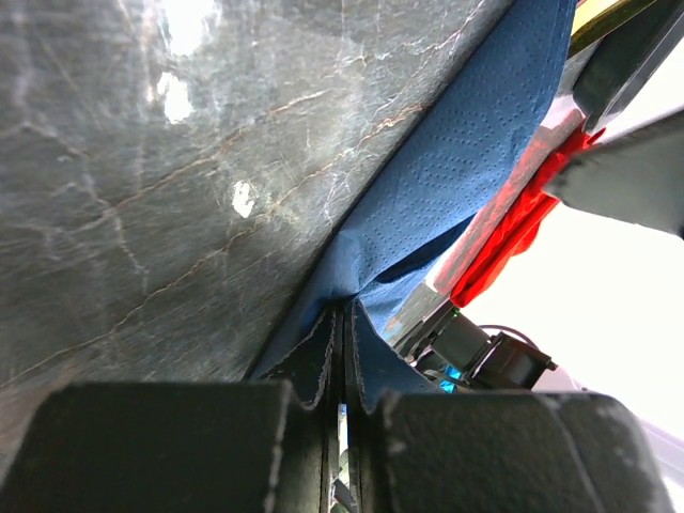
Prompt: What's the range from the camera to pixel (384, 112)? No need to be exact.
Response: 4 inches

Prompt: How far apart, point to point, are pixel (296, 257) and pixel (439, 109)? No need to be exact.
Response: 2 inches

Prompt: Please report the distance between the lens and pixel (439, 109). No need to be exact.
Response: 4 inches

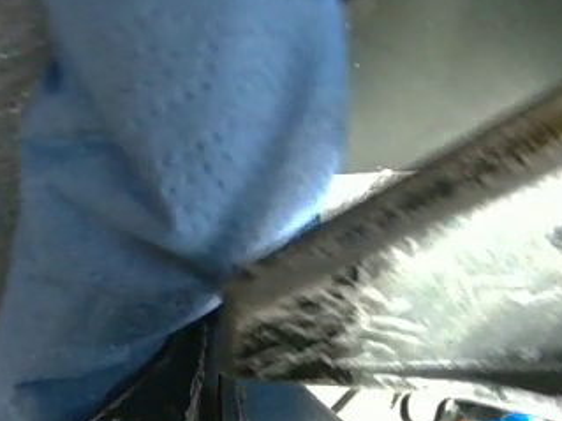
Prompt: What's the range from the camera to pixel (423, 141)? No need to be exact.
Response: 4 inches

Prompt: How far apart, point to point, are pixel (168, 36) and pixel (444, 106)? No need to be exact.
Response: 2 inches

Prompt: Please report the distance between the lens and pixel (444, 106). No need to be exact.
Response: 4 inches

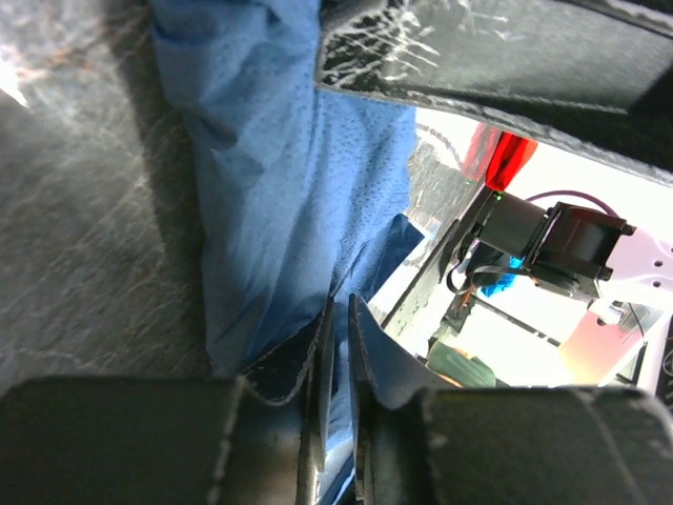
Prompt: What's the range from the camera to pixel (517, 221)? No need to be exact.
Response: 17 inches

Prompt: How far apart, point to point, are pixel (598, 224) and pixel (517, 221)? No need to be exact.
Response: 3 inches

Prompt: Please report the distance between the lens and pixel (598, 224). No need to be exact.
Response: 16 inches

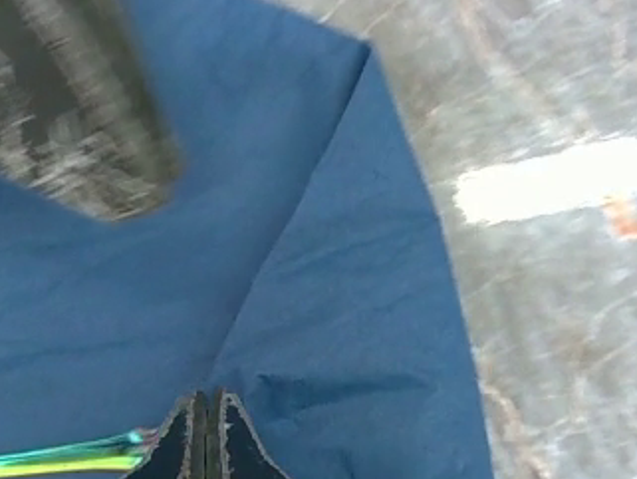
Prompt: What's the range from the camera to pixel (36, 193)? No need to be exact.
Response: 7 inches

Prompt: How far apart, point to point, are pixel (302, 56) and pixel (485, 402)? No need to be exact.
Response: 3 inches

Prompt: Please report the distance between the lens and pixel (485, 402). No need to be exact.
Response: 6 inches

